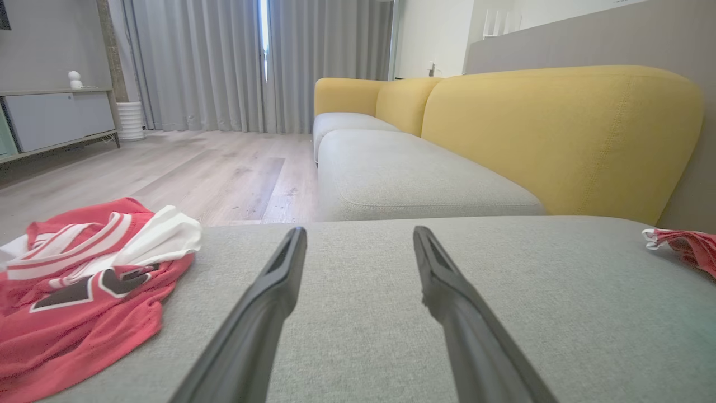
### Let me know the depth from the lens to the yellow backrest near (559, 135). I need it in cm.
That's 71.6 centimeters.

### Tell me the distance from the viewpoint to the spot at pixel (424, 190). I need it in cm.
Looks like 66.8 centimeters.

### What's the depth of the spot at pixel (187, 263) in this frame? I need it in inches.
Its depth is about 11.4 inches.

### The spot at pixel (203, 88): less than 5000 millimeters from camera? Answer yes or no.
Yes

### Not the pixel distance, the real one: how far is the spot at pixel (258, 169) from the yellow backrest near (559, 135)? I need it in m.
Estimated: 1.781 meters.

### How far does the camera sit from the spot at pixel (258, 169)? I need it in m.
Looks like 1.971 meters.

